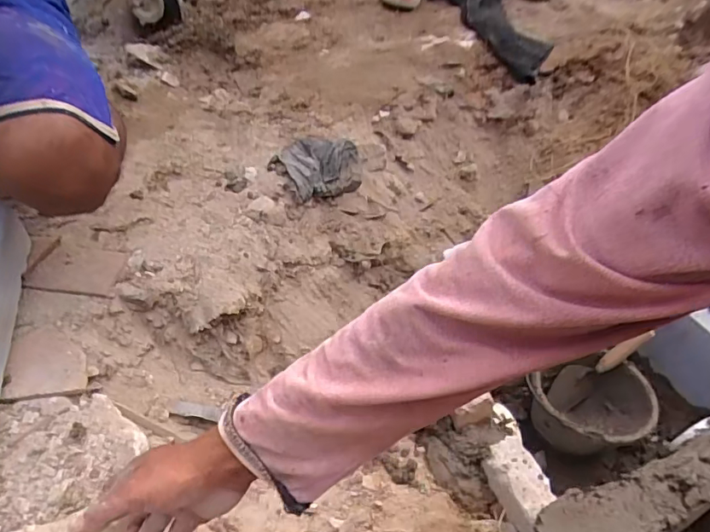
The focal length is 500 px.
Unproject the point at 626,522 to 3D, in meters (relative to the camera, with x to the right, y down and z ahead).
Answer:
(0.398, 0.378, 0.723)

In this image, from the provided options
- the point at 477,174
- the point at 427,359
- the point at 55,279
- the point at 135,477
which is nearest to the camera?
the point at 427,359

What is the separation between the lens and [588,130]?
1.278 metres

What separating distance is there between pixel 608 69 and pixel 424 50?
18.37 inches

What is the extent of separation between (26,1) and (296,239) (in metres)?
0.506

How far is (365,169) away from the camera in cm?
107.4

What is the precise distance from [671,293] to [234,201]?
0.778 metres

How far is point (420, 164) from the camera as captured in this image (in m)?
1.193

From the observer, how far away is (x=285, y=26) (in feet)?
4.629

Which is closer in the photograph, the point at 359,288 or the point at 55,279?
the point at 55,279

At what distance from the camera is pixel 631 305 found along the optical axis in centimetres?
25.1

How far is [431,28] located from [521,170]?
21.89 inches

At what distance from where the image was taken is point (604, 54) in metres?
1.381

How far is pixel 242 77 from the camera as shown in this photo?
3.849 feet

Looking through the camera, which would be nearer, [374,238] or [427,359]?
[427,359]

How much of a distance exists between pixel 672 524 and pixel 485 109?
0.949 m

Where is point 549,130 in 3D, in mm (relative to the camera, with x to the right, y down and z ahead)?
(474, -328, 1295)

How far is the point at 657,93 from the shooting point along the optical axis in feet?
4.324

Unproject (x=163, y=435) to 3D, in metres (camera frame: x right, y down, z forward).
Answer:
(-0.267, 0.237, 0.670)

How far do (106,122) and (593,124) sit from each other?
112.6cm

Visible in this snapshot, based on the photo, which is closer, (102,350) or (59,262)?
(102,350)

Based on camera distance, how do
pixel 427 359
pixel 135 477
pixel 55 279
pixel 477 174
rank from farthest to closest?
pixel 477 174
pixel 55 279
pixel 135 477
pixel 427 359

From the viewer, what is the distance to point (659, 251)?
0.237 meters
